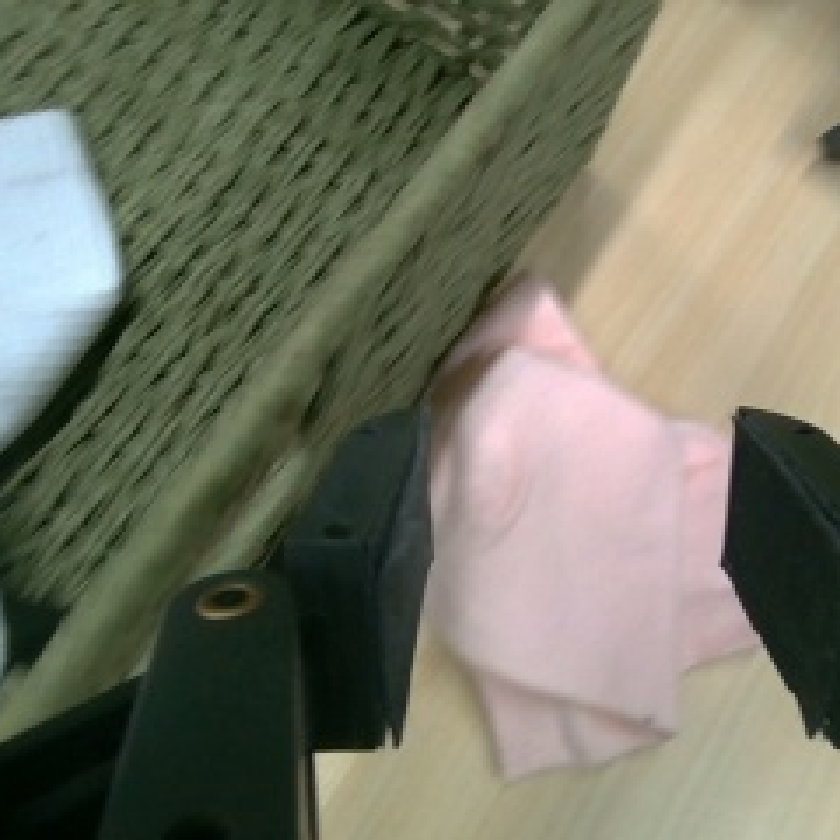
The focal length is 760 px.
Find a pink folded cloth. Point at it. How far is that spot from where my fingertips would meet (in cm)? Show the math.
Where the fingertips would meet: pixel (572, 470), depth ≈ 11.4 cm
Pink folded cloth: pixel (561, 561), depth ≈ 23.6 cm
Forward = object depth − fingertip depth = 23.6 − 11.4 = 12.2 cm
Right of the fingertips ≈ 0.7 cm
Down from the fingertips ≈ 3.6 cm
Straight-line distance = √(forward² + right² + down²) = √(12.2² + 0.7² + 3.6²) = 12.7 cm
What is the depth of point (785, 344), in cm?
27.4
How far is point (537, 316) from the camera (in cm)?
24.6
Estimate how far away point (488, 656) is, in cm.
22.4
